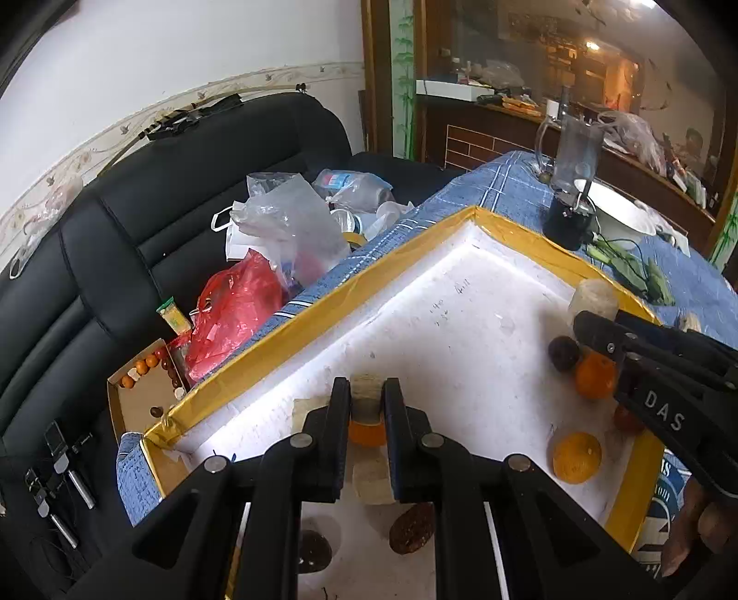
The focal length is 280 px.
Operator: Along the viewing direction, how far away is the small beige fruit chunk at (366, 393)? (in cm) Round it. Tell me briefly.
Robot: 11 cm or so.
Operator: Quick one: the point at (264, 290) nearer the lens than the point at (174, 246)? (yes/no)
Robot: yes
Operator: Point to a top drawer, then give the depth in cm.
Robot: I can't tell, because I don't see any top drawer.
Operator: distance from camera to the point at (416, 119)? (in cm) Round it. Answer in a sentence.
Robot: Its depth is about 88 cm.
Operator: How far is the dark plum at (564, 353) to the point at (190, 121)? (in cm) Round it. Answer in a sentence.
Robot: I get 95 cm.
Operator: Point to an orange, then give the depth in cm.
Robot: (367, 434), 11 cm
